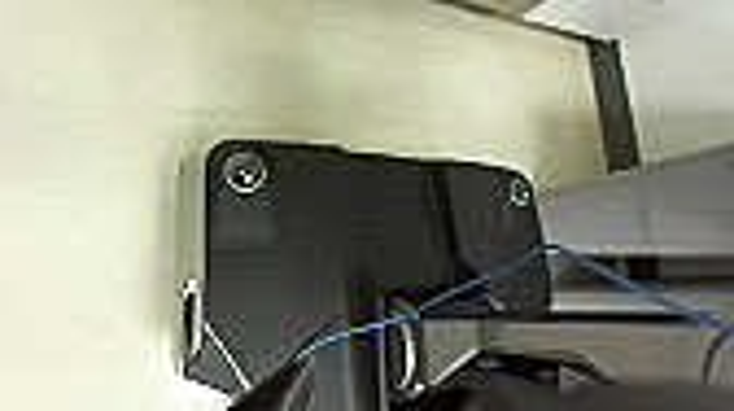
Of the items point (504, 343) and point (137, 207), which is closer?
point (504, 343)

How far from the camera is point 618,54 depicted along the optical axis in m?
1.44

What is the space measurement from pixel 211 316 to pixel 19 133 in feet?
1.71

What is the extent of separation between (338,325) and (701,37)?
4.736 ft

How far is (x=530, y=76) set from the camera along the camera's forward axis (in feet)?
4.44

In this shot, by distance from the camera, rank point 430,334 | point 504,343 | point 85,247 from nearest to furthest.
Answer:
point 504,343
point 430,334
point 85,247

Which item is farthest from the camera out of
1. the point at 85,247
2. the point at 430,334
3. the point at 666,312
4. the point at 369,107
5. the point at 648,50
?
the point at 648,50

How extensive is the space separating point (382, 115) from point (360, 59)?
0.512 ft

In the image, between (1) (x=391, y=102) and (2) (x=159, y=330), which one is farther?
(1) (x=391, y=102)

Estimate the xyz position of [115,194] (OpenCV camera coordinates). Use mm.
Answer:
(-460, -20, 726)

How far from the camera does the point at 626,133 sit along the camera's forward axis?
143.1 centimetres

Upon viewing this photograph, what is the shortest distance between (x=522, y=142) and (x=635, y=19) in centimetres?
57.5

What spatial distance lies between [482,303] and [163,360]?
56.8cm

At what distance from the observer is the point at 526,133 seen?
1.30m

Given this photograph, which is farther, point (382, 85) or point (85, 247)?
point (382, 85)

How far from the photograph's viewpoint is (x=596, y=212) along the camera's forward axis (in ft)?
3.42

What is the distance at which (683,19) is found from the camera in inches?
49.49

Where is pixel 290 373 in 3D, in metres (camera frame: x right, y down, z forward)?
(-0.021, 0.047, 0.110)

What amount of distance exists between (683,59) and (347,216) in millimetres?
1331

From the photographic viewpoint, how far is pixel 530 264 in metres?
0.77

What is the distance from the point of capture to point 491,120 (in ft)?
4.03

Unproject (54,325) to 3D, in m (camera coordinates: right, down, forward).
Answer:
(-0.520, 0.201, 0.659)

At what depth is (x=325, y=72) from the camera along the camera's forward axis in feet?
3.18
